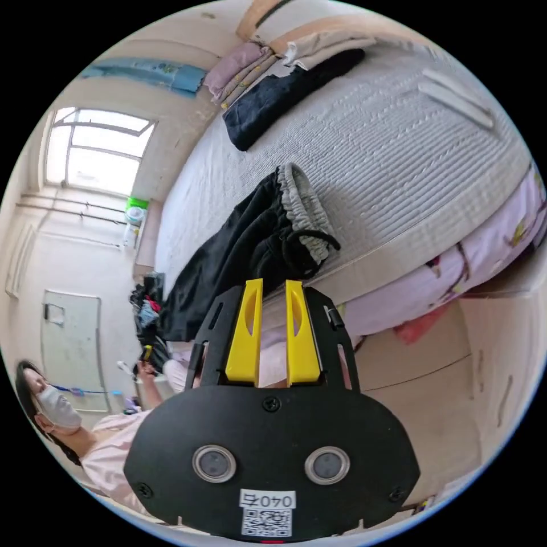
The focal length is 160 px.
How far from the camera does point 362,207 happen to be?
0.188 metres

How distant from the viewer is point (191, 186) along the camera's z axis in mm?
981

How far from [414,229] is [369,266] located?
70 millimetres

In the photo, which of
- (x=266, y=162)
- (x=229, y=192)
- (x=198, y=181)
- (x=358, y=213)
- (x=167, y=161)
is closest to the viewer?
(x=358, y=213)

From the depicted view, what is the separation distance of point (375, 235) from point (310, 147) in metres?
0.238

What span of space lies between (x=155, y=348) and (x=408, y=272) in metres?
1.394

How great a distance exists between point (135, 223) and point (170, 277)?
2.286m

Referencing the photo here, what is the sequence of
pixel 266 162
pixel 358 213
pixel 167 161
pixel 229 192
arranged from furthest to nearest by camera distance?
pixel 167 161
pixel 229 192
pixel 266 162
pixel 358 213

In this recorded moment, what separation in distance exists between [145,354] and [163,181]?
8.896 ft

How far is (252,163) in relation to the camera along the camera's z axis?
0.399m

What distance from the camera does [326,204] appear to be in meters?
0.228

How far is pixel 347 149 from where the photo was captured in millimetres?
202

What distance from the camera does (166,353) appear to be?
91.6 centimetres

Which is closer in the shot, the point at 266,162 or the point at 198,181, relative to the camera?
the point at 266,162

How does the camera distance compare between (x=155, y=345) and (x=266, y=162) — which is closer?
(x=266, y=162)

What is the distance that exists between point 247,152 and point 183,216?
28.22 inches

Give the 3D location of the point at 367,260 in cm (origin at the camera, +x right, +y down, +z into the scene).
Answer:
(11.2, -2.5, 17.5)

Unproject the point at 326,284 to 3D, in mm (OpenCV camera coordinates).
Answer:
(69, 6, 211)

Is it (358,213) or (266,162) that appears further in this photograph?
(266,162)

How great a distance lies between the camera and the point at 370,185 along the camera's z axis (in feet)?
0.586

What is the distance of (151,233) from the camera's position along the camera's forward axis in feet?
6.844

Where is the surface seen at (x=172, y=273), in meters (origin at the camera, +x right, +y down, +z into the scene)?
(-0.636, -0.044, 0.868)

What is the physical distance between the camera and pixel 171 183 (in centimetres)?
212.2
